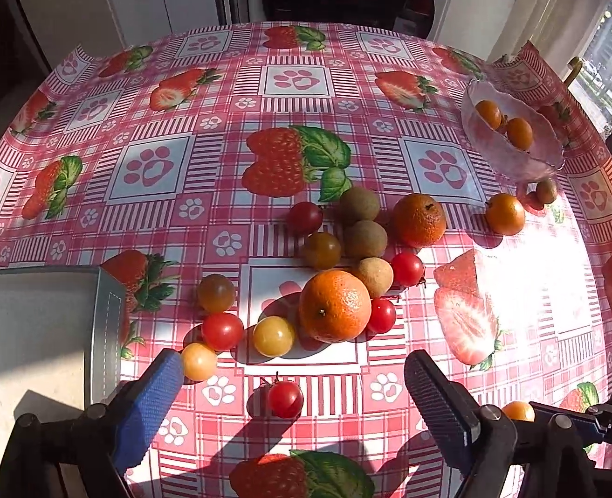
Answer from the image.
i need the depth for the spot at (307,24) 34.3 centimetres
i need the depth for the red tomato located at (285,399) 13.8 centimetres
i need the depth for the tablecloth located at (524,279) 19.1 centimetres
i need the depth for the spot at (413,138) 24.6 centimetres
i need the depth for the spot at (277,481) 12.7 centimetres
i need the depth for the spot at (230,84) 27.0 centimetres
